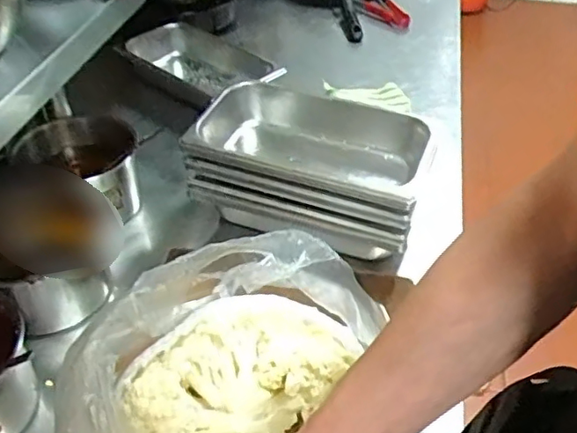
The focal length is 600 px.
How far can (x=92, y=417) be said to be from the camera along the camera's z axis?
0.419 m

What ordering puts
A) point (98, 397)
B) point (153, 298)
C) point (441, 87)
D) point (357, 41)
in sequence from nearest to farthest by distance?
1. point (98, 397)
2. point (153, 298)
3. point (441, 87)
4. point (357, 41)

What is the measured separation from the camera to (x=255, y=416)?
1.736 feet

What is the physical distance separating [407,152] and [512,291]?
0.497 meters

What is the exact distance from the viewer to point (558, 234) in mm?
358

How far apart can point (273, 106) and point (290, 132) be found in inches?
2.58

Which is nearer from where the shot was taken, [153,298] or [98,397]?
[98,397]

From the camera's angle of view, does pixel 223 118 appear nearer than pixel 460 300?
No

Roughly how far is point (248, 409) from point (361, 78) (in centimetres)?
86.4

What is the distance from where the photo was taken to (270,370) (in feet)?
1.802

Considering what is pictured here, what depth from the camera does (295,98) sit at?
95.6 centimetres

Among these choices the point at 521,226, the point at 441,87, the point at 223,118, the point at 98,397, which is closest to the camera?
the point at 521,226

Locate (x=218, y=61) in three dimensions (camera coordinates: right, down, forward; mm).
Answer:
(-143, -319, 1249)

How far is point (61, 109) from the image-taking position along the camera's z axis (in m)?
0.912

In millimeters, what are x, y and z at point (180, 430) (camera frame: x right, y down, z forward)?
(-84, 167, 475)

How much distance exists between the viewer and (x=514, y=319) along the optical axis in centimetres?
37.1

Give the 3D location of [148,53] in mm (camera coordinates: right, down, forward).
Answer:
(-296, -345, 1288)

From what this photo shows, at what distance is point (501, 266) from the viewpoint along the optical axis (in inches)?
14.59

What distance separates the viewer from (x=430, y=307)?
382 mm

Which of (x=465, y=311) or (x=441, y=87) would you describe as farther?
(x=441, y=87)

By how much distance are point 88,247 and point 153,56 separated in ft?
1.867

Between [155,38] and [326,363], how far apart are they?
0.949 meters

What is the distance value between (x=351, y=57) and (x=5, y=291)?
0.910 meters
